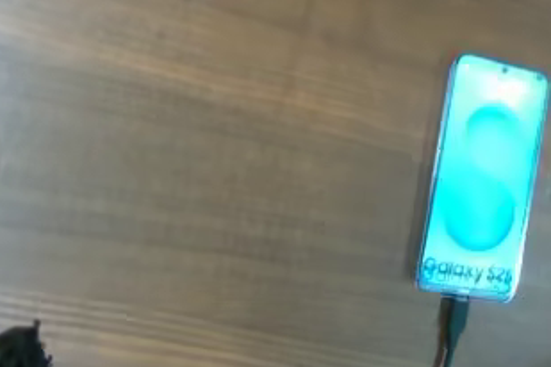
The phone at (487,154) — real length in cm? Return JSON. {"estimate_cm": 14.8}
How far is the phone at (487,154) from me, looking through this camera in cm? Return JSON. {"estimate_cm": 36.4}
